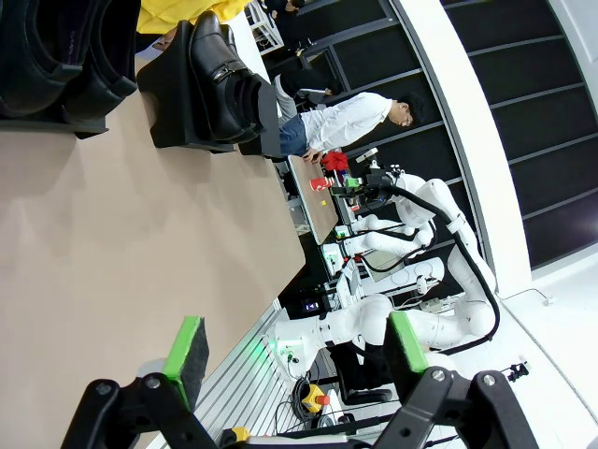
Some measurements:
Is it the case that the spot at pixel [156, 332] is closer to the camera than the spot at pixel [177, 407]? Return a boolean.

False

I'm checking: the spot at pixel [291, 183] further than 4000 mm from the camera? Return a boolean.

False

distance from camera to the spot at pixel [571, 218]? Give it in mm. No need to be exact.

Somewhere near 3754 mm.

Using depth, how far is the spot at pixel [148, 319] from the spot at pixel [571, 218]? Give it in mm. No need to be exact.

About 5317 mm apart.

